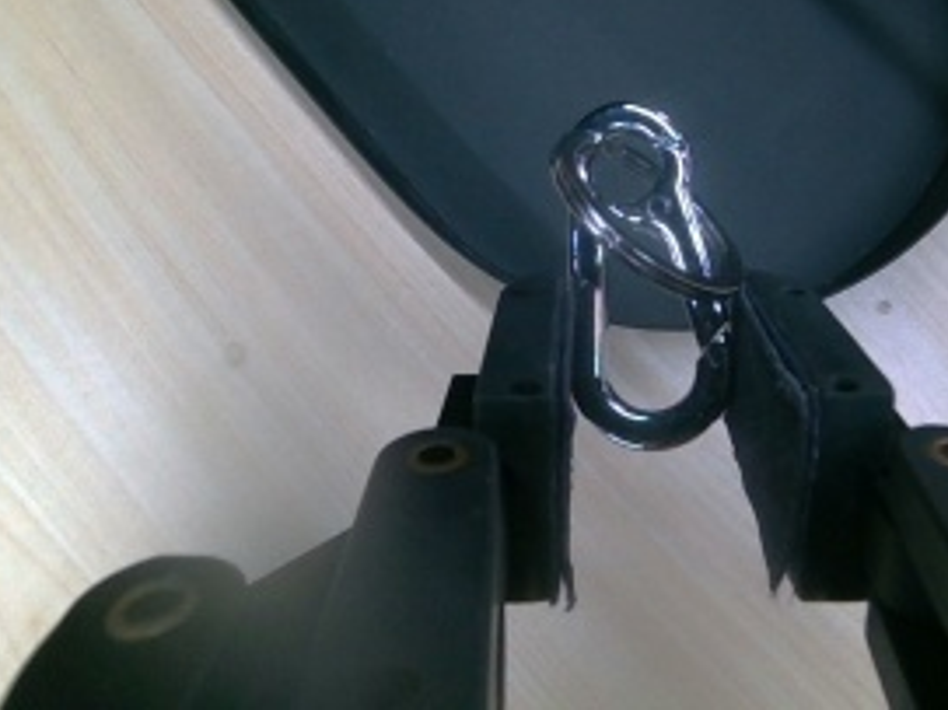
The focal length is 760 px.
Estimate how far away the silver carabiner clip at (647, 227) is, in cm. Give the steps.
Real size ≈ 4.9 cm
Edges: (637, 107), (666, 445)
Size in the image = √((666 - 637)² + (445 - 107)²) = 339 px
Depth = focal length × real size / size in the image = 760 × 4.9 / 339 = 11.0 cm
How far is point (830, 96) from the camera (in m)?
0.188
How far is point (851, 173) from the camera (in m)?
0.186
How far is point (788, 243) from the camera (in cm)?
18.6
